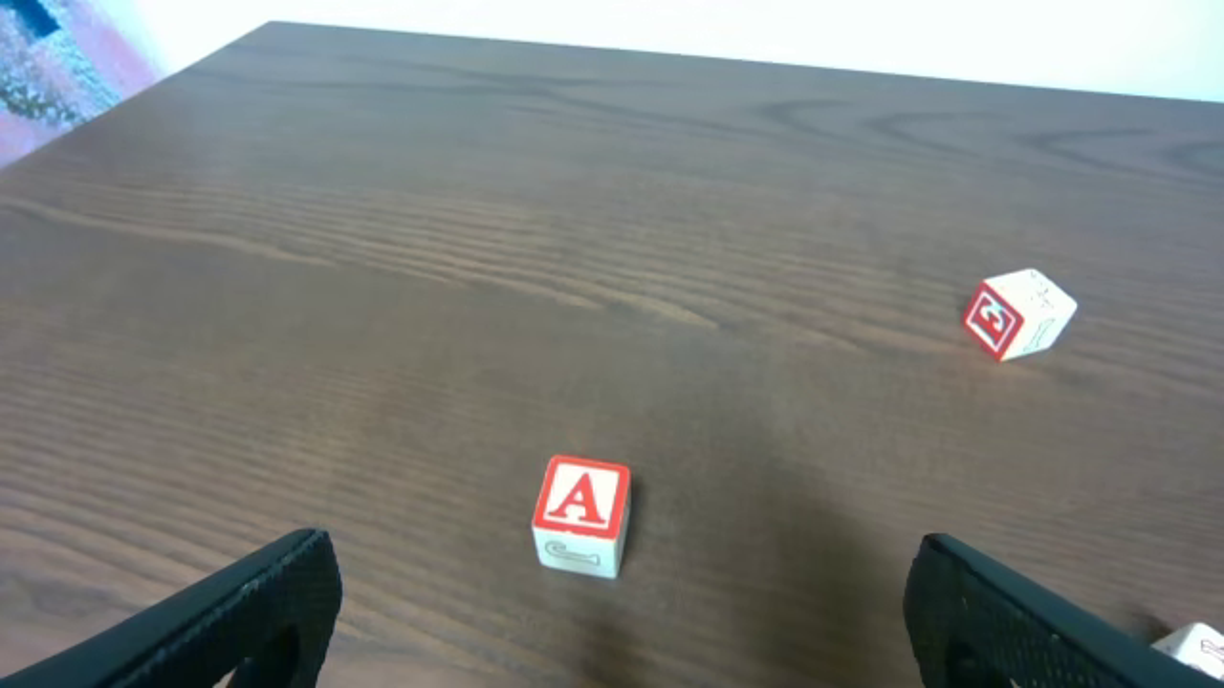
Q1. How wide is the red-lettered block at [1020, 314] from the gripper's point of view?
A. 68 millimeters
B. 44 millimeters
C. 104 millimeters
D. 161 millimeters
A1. B. 44 millimeters

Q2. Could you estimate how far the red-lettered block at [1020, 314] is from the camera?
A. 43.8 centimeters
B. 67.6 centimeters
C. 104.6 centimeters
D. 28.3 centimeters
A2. D. 28.3 centimeters

